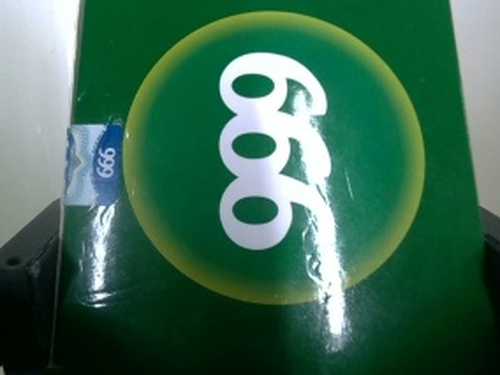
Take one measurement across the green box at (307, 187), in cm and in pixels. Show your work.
Actual size: about 7.7 cm
Opposite edges: (67, 187), (474, 187)
Apparent size = 474 - 67 = 407 px
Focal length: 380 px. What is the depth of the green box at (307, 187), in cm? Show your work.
Distance from the camera = focal length * actual size / apparent size = 380 * 7.7 / 407 = 7.2 cm
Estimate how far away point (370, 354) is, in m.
0.068
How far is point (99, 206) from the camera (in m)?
0.071
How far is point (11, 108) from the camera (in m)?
0.190
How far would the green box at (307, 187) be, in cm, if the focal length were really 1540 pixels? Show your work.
Distance from the camera = focal length * actual size / apparent size = 1540 * 7.7 / 407 = 29.1 cm
